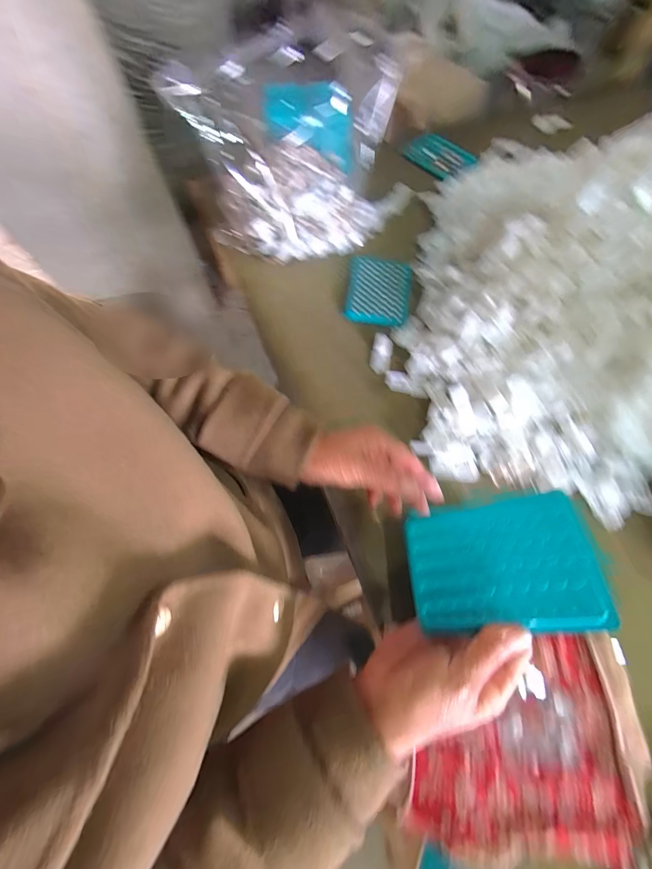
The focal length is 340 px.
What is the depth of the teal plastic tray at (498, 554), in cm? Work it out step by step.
Edges: (407, 562), (601, 562)
True size ≈ 14.9 cm
Apparent size = 601 - 407 = 194 px
Depth = focal length × true size / apparent size = 340 × 14.9 / 194 = 26.1 cm
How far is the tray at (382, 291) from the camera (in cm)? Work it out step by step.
Edges: (378, 258), (378, 327)
True size ≈ 10.8 cm
Apparent size = 327 - 258 = 69 px
Depth = focal length × true size / apparent size = 340 × 10.8 / 69 = 53.2 cm
